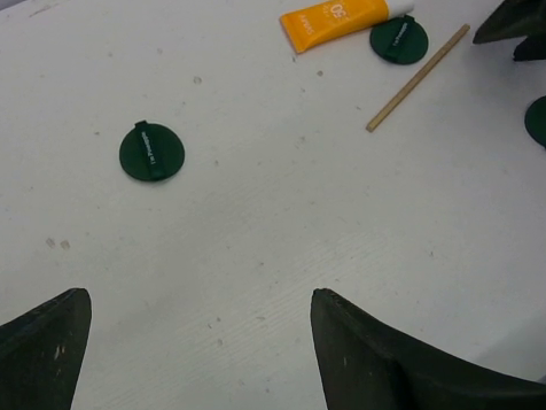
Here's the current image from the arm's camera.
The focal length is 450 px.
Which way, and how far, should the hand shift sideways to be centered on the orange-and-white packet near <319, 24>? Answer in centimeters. right: 9.7 cm
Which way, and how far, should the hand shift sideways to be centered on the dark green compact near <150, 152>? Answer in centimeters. left: 4.5 cm
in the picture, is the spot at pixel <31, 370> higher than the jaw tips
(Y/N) N
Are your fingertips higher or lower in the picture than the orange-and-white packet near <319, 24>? lower
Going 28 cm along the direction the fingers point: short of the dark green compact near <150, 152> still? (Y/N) N
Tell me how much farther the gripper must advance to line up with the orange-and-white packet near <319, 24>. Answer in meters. 0.322 m
